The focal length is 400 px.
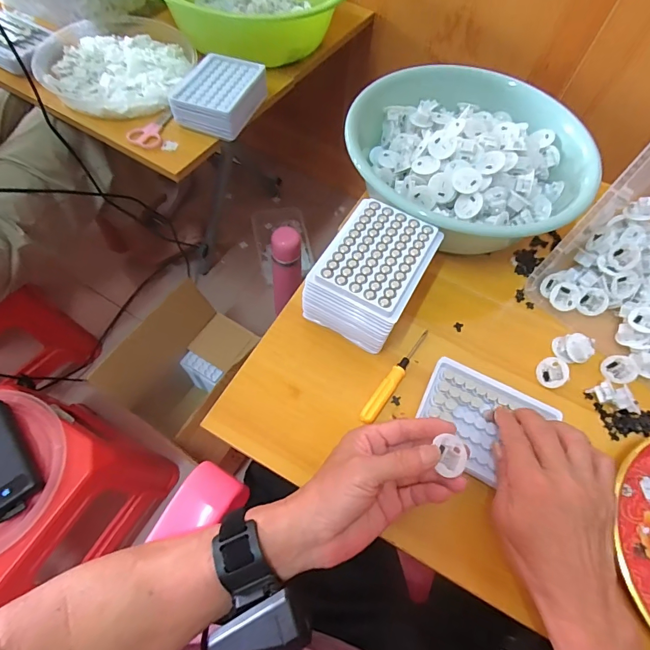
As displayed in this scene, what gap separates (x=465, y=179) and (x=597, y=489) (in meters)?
0.325

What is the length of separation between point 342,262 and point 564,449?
0.251 metres

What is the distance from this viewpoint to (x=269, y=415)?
404mm

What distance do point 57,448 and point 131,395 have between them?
0.155m

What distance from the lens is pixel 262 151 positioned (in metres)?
1.003

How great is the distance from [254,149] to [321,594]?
0.937 m

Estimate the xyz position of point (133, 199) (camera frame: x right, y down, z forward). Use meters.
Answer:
(-0.367, -0.240, 0.762)

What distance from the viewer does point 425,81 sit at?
51.6cm

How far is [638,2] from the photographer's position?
0.555 m

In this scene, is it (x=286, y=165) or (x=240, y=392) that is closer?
(x=240, y=392)

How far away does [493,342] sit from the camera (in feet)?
1.508

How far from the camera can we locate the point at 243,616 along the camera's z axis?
0.279 metres

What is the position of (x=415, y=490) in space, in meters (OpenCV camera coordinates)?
(0.078, 0.142, 0.341)

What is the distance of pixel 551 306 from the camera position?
0.471m

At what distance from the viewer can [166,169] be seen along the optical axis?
0.533m

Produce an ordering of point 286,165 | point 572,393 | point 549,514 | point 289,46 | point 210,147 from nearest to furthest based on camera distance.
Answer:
1. point 549,514
2. point 572,393
3. point 210,147
4. point 289,46
5. point 286,165

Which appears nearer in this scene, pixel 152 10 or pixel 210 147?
pixel 210 147

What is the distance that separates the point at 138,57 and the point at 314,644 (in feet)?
2.487

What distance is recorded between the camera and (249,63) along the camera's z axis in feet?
1.880

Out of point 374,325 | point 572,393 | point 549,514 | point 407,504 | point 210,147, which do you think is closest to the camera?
point 549,514

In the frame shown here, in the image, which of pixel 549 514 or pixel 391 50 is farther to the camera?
pixel 391 50

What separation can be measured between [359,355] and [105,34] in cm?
61.5

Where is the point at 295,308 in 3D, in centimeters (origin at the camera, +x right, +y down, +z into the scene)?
(-3.4, -1.9, 46.3)
